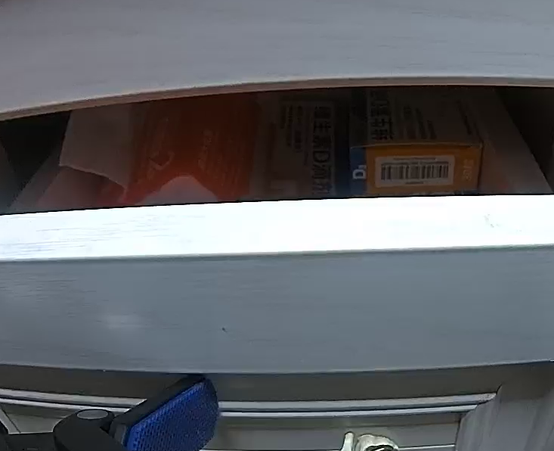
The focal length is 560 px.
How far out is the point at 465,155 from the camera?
243 mm

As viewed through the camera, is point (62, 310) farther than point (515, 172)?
No

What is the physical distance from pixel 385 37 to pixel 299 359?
113 millimetres

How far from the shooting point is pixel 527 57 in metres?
0.16

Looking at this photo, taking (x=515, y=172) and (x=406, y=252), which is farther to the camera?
(x=515, y=172)

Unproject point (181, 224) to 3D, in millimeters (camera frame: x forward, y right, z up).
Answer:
(99, -17, 0)

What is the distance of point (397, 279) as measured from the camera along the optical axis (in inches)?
3.63

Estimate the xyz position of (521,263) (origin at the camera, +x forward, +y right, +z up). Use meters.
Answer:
(0.088, 0.041, -0.006)

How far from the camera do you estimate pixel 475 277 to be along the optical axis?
0.09 meters

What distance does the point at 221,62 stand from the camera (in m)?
0.19

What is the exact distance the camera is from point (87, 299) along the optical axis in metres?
0.10

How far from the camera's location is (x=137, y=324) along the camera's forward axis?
10.5 cm

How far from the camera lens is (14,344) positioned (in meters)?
0.11

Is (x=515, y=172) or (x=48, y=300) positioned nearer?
(x=48, y=300)

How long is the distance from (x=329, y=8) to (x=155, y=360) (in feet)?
0.40

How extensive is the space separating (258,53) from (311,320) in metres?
0.11

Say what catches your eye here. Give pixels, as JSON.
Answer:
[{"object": "barcode", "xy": [418, 165]}]

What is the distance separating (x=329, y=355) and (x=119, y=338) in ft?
0.14
